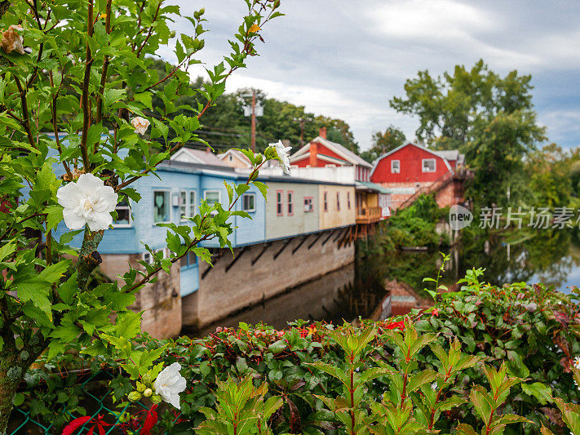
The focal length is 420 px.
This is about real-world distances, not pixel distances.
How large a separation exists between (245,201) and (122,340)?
16.3 m

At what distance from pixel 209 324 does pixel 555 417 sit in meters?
14.9

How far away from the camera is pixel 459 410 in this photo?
1.90 meters

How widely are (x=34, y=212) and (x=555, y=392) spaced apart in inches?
108

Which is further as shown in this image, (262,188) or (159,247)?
(159,247)

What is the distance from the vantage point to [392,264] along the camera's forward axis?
97.6ft

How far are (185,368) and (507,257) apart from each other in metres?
36.4

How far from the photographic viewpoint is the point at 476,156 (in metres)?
41.6

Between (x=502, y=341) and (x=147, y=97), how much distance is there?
7.38 ft

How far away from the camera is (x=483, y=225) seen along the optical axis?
41.5 meters

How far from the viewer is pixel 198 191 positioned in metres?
15.4

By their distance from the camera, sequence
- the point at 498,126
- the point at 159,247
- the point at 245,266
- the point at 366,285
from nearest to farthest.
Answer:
the point at 159,247
the point at 245,266
the point at 366,285
the point at 498,126

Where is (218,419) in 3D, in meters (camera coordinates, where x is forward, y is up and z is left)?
(1.31, -0.63, 0.22)

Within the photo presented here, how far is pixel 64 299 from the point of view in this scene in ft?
5.05

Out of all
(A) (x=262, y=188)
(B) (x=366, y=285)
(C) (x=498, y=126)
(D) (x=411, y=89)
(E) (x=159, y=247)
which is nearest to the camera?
(A) (x=262, y=188)

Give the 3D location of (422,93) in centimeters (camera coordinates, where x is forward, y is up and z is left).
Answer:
(5362, 1617, -1735)

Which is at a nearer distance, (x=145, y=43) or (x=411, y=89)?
(x=145, y=43)

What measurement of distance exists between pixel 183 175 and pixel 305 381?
13242mm

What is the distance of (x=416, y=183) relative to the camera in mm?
40271

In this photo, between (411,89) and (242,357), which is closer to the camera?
(242,357)

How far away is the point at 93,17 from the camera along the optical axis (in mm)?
1571

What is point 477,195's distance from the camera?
41.8m

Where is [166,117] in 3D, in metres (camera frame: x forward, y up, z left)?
(2.04, 0.48, 0.60)
